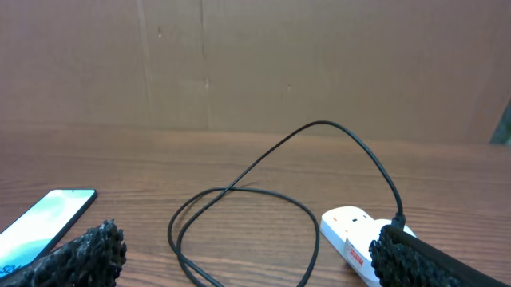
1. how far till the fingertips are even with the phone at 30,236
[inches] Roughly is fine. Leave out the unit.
7
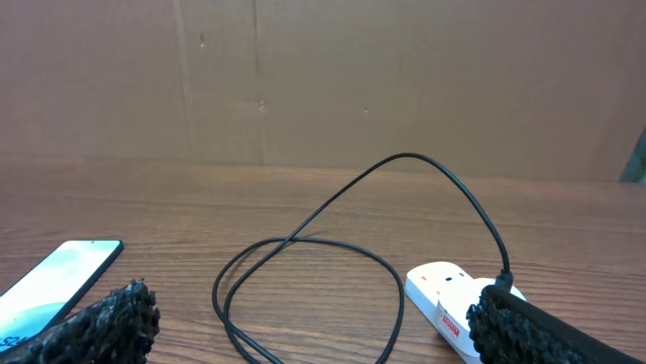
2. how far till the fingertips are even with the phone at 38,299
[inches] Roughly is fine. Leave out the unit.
7
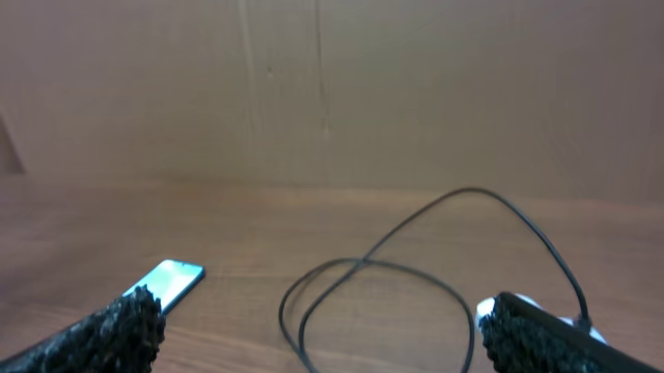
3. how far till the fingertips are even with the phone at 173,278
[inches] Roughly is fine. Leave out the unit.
11
